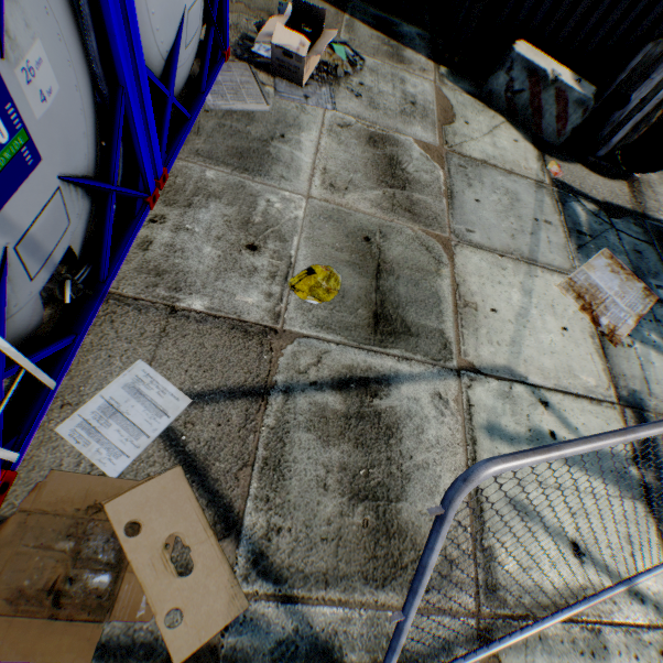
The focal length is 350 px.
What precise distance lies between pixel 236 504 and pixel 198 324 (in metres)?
1.55

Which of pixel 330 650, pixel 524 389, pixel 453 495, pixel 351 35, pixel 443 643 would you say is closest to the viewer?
pixel 453 495

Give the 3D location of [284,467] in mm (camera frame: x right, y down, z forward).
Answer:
(-375, 1092, 2836)

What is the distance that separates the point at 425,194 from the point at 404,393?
3035 millimetres

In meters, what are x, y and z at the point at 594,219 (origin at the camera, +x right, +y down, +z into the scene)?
(4.41, -1.88, 5.88)

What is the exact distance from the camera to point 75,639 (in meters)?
2.10

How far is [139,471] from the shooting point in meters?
2.56

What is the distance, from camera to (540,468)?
345 cm

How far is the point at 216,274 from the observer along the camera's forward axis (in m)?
3.48

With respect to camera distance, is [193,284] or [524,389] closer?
[193,284]

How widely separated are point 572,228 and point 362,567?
5.75 meters

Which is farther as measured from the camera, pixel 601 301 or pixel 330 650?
pixel 601 301

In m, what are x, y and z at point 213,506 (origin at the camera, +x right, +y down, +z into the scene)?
(-0.87, 1.28, 2.59)

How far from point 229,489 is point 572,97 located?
8.01 meters

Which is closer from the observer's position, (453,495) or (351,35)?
(453,495)

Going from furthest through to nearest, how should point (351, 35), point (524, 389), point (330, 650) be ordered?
1. point (351, 35)
2. point (524, 389)
3. point (330, 650)

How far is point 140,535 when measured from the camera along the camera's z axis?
240 centimetres

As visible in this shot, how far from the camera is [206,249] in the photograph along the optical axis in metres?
3.58

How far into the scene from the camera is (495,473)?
141 cm

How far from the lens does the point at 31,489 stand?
2360mm

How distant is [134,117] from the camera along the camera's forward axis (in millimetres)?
2866

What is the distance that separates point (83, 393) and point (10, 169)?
1.61 meters

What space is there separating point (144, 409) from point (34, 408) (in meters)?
0.69
